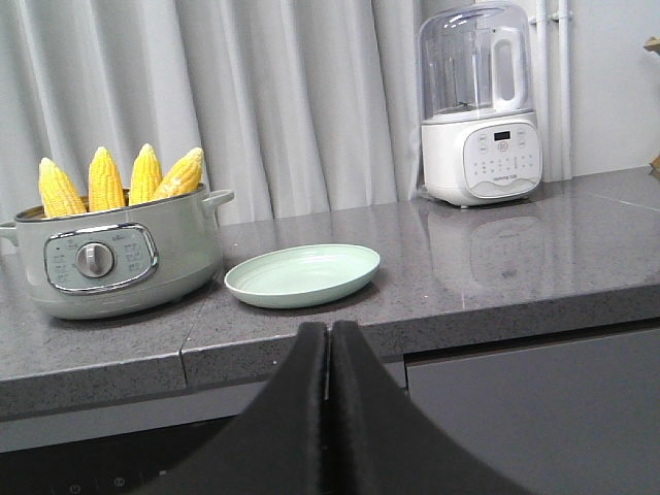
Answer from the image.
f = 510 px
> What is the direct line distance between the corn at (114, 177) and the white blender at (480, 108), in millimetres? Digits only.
659
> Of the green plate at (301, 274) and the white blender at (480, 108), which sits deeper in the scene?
white blender
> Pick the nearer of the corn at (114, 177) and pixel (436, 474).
pixel (436, 474)
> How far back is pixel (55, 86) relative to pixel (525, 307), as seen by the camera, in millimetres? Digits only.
523
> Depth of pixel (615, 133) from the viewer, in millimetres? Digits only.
1154
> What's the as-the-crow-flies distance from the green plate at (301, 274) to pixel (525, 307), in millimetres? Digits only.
285
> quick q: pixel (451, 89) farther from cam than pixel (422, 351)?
Yes
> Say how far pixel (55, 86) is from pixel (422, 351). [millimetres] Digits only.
933
